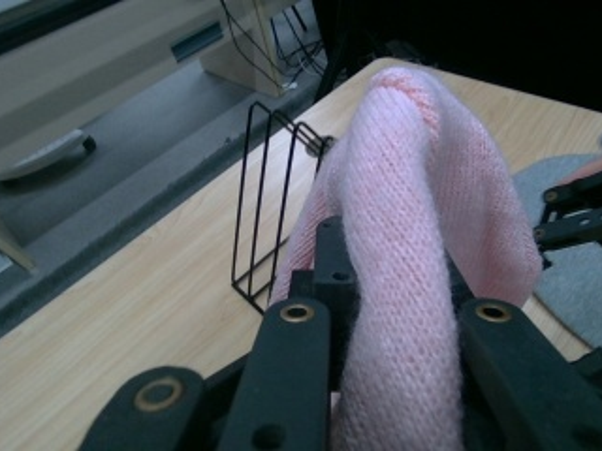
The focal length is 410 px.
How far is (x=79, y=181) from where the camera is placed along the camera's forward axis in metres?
1.671

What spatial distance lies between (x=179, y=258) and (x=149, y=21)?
113.7 cm

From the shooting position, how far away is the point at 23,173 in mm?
1661

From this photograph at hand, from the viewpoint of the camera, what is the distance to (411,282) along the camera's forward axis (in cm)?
7.6

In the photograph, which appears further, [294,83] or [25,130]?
[294,83]

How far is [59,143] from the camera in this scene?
169.4 cm

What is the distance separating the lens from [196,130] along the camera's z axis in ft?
5.766

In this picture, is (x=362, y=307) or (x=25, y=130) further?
(x=25, y=130)

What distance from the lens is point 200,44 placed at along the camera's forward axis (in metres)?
1.486

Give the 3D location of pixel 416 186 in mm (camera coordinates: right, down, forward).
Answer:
(25, -8, 85)

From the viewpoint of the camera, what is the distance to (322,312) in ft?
0.237

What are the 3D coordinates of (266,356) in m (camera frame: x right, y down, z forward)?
(-0.005, 0.020, 0.062)

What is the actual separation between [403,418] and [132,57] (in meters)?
1.505

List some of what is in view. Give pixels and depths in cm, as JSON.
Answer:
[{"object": "knit", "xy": [411, 215], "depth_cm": 8.2}]

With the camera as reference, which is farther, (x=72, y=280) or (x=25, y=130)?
(x=72, y=280)

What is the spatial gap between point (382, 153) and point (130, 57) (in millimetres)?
1463

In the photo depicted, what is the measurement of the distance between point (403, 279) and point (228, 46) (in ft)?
6.321

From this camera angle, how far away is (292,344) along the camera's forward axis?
0.064m
